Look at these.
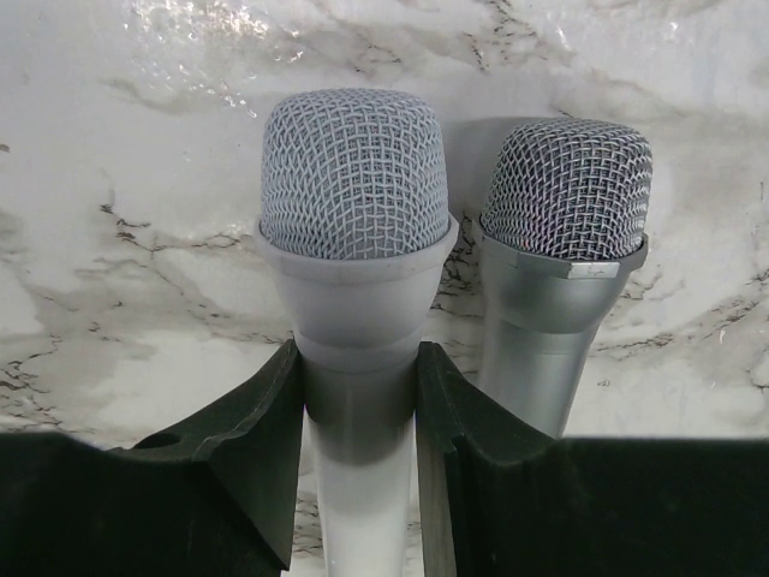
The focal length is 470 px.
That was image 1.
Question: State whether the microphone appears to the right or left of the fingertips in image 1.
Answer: Right.

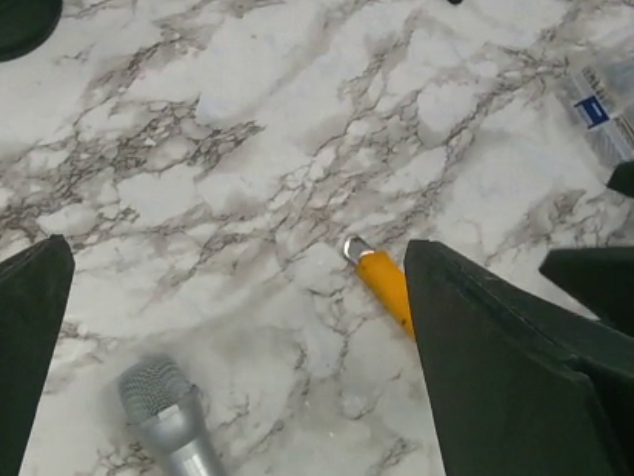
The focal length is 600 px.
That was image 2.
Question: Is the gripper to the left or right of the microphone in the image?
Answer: Right.

